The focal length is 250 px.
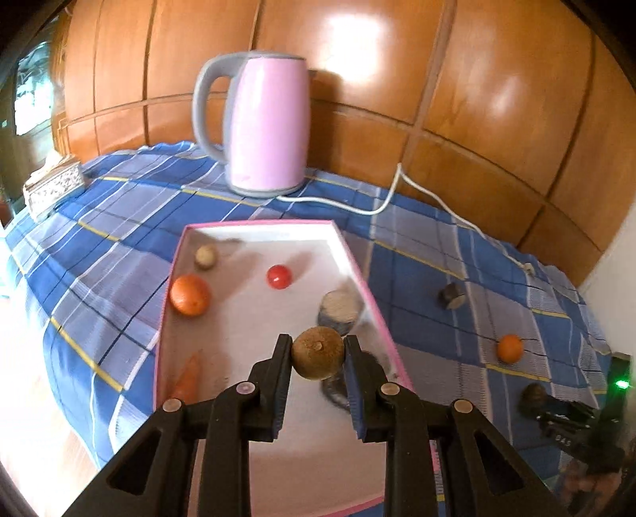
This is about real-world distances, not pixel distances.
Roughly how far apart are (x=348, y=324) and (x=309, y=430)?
9.6cm

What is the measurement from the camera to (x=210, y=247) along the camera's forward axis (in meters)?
0.25

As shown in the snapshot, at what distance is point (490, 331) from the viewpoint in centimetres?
27.2

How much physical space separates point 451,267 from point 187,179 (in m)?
0.51

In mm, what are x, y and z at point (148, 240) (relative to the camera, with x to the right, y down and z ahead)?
(-231, -50, 277)

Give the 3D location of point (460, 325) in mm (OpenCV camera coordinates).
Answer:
(187, 62, 271)

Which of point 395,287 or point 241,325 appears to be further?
point 395,287

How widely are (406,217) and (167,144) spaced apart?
693 millimetres

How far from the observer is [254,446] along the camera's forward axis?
142mm

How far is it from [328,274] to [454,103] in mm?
435

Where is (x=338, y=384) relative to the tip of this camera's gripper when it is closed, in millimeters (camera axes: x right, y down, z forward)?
(17, 45, 38)

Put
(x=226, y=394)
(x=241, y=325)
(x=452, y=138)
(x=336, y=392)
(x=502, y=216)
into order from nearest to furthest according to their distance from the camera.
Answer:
1. (x=226, y=394)
2. (x=336, y=392)
3. (x=241, y=325)
4. (x=452, y=138)
5. (x=502, y=216)

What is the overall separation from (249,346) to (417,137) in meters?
0.50

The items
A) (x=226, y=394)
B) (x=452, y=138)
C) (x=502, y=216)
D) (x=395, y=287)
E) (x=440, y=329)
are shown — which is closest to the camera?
(x=226, y=394)

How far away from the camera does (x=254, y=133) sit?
0.31 meters

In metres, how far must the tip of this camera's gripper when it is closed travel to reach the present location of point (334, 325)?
0.08

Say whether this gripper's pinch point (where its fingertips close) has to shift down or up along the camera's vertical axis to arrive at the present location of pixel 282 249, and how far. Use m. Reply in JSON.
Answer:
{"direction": "up", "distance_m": 0.068}

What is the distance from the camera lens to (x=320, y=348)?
4.00 inches

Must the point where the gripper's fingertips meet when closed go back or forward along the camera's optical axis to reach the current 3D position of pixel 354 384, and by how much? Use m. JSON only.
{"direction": "back", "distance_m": 0.050}

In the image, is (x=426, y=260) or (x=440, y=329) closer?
(x=440, y=329)

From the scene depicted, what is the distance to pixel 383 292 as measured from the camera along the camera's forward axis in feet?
0.93

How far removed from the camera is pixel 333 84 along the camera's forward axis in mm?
386

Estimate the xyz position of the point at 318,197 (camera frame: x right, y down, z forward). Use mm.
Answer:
(4, -139, 410)

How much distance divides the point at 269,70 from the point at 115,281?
1.113ft

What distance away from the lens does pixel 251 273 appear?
0.26 m

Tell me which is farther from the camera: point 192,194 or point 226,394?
point 192,194

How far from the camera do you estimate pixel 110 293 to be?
204 millimetres
